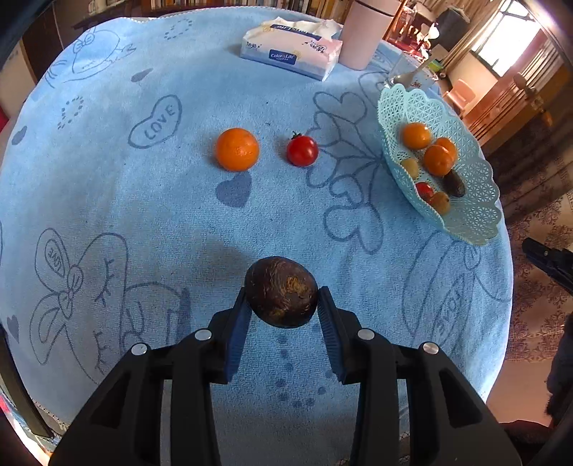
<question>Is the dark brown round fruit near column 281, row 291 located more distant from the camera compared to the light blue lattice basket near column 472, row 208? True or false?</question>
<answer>False</answer>
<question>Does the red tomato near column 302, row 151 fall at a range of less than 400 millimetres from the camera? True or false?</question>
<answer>True</answer>
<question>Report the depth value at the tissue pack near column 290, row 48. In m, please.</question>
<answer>0.207 metres</answer>
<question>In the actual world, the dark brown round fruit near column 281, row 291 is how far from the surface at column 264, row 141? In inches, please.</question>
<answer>6.1 inches</answer>
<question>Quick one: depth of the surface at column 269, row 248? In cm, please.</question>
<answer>17.5 centimetres</answer>
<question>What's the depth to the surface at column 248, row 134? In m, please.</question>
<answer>0.170 metres</answer>
